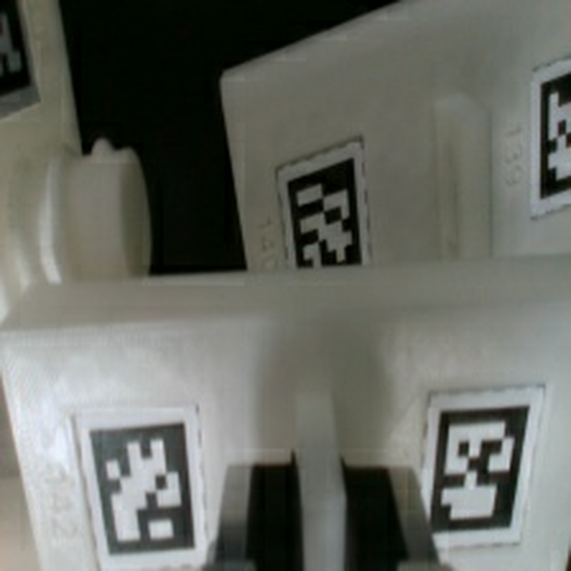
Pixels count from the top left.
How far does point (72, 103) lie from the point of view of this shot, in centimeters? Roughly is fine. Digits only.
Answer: 12
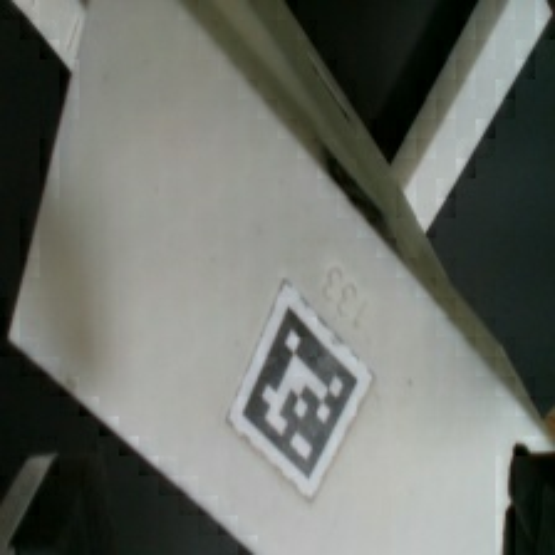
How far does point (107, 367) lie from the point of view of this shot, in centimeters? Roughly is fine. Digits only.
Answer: 8
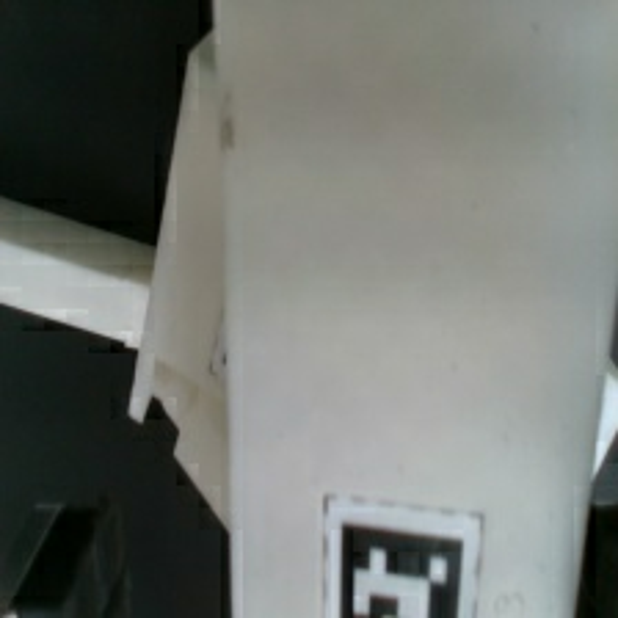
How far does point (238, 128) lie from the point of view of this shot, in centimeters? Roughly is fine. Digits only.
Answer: 7
